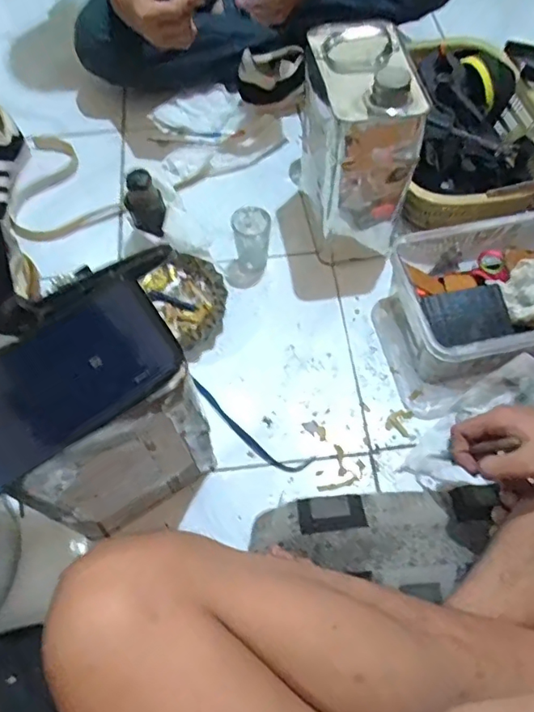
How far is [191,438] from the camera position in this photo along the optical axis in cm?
51.5

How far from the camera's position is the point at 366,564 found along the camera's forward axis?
514 mm

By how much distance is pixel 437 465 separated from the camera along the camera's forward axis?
0.577m

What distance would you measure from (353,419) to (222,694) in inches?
14.43

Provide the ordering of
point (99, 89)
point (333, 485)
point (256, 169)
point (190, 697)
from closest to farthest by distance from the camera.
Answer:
point (190, 697)
point (333, 485)
point (256, 169)
point (99, 89)

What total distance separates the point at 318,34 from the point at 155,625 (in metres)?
0.615

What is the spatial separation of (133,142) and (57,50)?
26.7 cm

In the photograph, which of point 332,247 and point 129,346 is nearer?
point 129,346

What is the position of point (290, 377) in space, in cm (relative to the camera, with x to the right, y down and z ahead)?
(2.9, 2.7, 64.8)

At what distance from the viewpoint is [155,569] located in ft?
1.078

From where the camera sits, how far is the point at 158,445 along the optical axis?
1.589 ft

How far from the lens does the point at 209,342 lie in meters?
0.675

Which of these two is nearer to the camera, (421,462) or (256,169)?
(421,462)

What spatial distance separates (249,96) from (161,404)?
2.152ft

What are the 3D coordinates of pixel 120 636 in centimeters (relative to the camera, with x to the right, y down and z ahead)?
(-8.4, 16.0, 29.8)

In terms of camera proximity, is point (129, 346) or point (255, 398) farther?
point (255, 398)

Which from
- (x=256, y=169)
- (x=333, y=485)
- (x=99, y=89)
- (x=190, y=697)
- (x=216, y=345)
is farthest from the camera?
(x=99, y=89)

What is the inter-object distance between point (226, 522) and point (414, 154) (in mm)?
460

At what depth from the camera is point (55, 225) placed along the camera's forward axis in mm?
784

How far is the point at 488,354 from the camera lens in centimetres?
56.7

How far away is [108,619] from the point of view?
302 millimetres

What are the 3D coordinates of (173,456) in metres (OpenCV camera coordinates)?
(-0.093, 0.100, 0.520)

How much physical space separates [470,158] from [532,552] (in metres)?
0.521
